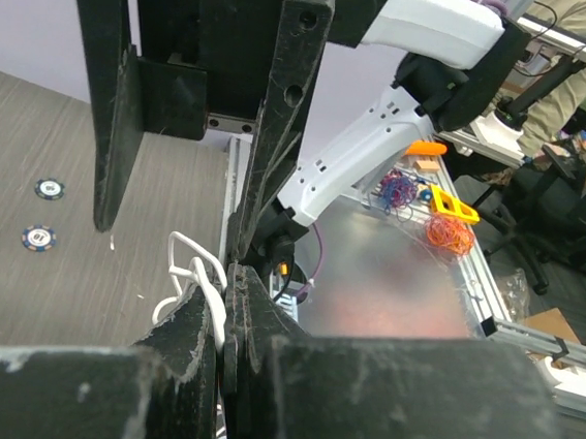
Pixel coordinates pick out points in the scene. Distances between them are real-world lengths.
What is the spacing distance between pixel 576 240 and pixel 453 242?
205.0 centimetres

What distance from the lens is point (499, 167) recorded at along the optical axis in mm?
1508

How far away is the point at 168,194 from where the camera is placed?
69.4 cm

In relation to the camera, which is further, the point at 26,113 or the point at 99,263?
the point at 26,113

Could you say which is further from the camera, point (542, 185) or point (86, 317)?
point (542, 185)

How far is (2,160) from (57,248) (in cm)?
16.6

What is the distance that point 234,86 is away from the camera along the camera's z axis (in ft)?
0.794

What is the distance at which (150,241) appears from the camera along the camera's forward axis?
2.022ft

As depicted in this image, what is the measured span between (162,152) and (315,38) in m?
0.603

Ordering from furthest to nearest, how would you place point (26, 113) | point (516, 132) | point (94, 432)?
1. point (516, 132)
2. point (26, 113)
3. point (94, 432)

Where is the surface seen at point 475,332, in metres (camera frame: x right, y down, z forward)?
(0.319, 0.199, 0.834)

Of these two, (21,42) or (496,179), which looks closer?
(21,42)

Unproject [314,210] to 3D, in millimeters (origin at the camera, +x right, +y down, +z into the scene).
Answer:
(25, -12, 563)

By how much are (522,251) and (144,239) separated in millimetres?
2558

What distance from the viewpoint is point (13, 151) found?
599mm

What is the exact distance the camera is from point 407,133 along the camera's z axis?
521mm

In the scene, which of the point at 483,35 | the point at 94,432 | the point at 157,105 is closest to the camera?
the point at 94,432

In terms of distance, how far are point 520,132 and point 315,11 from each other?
4.609 feet

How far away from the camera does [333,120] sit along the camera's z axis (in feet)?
2.783

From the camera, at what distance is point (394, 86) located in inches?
20.72

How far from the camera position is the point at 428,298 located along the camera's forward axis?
83.5 cm

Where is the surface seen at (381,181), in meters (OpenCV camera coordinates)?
(0.182, -0.080, 0.964)

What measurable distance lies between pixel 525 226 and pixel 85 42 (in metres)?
2.860
